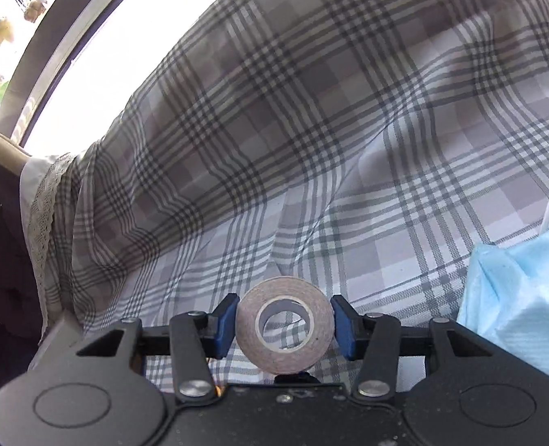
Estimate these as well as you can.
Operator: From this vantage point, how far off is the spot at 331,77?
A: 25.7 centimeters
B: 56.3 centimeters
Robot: A
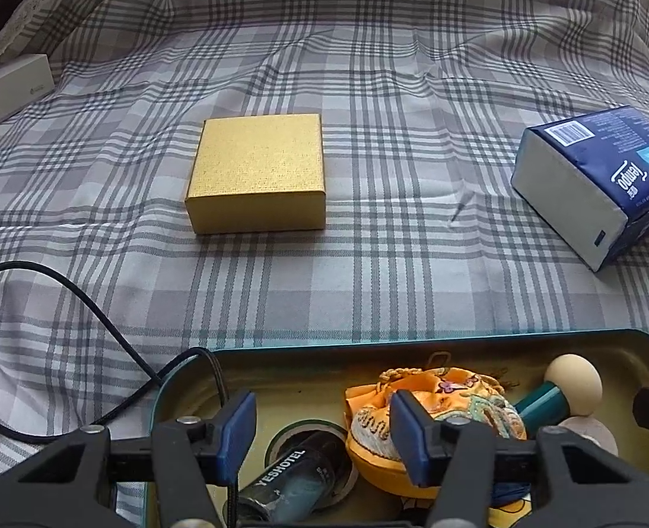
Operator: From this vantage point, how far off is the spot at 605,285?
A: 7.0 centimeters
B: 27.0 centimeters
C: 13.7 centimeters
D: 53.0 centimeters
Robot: B
